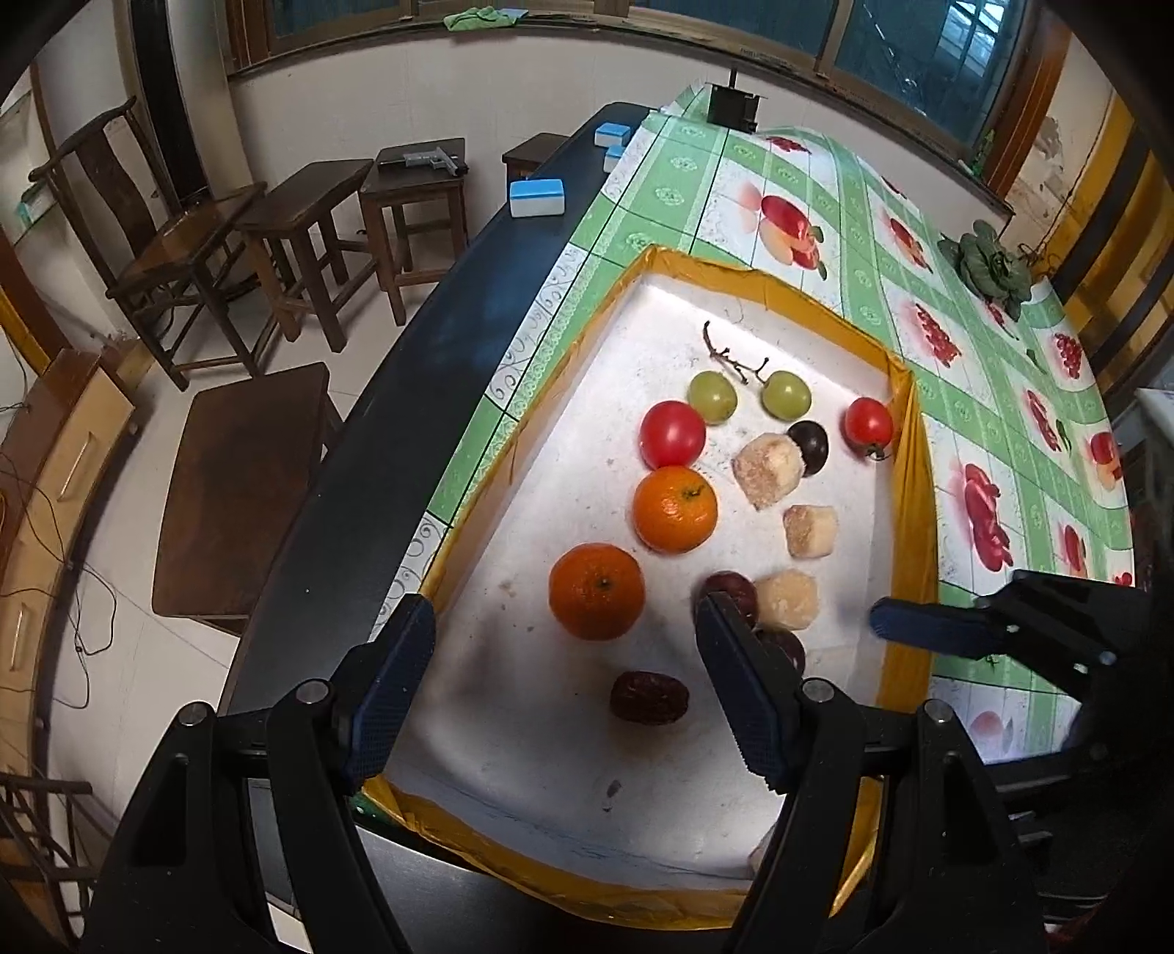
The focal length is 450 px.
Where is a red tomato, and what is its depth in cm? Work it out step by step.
Position in the image: (670, 428)
Edges: (639, 437), (705, 431)
Apparent span = √((705 - 639)² + (437 - 431)²) = 66 px
True span ≈ 2.9 cm
Depth = focal length · true span / apparent span = 450 · 2.9 / 66 = 19.8 cm
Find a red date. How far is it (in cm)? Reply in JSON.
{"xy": [642, 697], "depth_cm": 14.8}
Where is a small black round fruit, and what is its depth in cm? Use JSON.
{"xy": [808, 435], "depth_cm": 20.4}
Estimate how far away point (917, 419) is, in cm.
19.9
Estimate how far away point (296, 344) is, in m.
1.206
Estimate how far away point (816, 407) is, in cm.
24.0
